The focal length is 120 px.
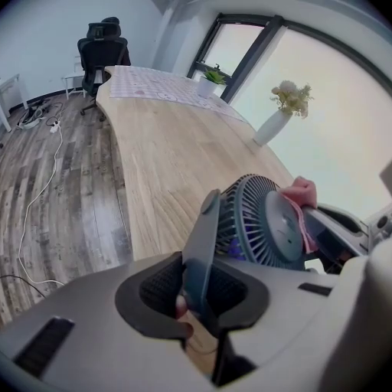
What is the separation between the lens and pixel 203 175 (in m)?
0.22

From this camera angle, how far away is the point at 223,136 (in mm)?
349

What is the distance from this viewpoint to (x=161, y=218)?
149 mm

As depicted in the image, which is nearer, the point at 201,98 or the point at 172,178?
the point at 172,178

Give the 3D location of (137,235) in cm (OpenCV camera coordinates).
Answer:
(-7.0, 4.9, 12.6)

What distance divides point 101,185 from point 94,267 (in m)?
0.65

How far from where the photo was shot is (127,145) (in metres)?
0.18

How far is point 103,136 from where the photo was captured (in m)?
1.04

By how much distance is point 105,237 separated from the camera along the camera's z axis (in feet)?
2.18

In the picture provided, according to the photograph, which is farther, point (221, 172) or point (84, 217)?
point (84, 217)

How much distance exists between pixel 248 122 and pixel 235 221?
76.9cm

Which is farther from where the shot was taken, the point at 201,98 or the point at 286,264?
the point at 201,98

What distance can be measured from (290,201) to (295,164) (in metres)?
0.93

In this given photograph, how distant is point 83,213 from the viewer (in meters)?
0.66

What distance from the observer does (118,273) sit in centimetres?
6.0

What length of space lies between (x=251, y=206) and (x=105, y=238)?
3.063 feet

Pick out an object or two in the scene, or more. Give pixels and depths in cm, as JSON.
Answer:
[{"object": "round grille", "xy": [252, 222], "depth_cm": 11.0}]

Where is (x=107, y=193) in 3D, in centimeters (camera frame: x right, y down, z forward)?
(-72.9, -2.3, 81.0)
